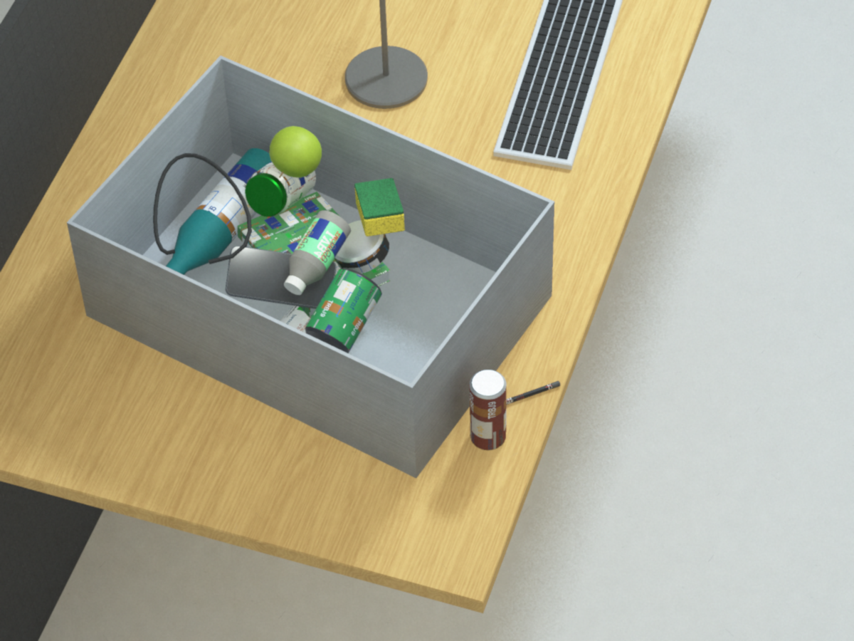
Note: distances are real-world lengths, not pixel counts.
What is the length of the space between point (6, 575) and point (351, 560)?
3.043ft

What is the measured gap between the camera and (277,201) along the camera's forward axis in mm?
3713

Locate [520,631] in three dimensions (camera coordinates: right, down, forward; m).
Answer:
(0.169, 0.560, 4.370)

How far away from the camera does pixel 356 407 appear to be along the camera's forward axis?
11.460ft

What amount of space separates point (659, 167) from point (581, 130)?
113.6cm

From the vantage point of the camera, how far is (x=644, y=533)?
449.5 cm

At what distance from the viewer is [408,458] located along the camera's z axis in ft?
11.532

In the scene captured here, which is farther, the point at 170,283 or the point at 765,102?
the point at 765,102

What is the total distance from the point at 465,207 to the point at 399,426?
16.33 inches

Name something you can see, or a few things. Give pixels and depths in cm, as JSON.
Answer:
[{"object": "can", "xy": [487, 409], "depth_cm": 348.9}]

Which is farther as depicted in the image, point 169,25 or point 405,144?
point 169,25

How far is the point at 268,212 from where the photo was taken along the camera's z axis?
12.233ft

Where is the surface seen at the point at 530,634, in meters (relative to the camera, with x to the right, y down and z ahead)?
(0.186, 0.566, 4.364)

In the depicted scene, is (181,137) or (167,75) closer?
(181,137)

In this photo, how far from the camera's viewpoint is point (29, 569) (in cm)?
425.0

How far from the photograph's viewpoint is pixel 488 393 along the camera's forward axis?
11.387 ft

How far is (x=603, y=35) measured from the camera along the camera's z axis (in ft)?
13.390

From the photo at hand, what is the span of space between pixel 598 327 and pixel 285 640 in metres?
0.924
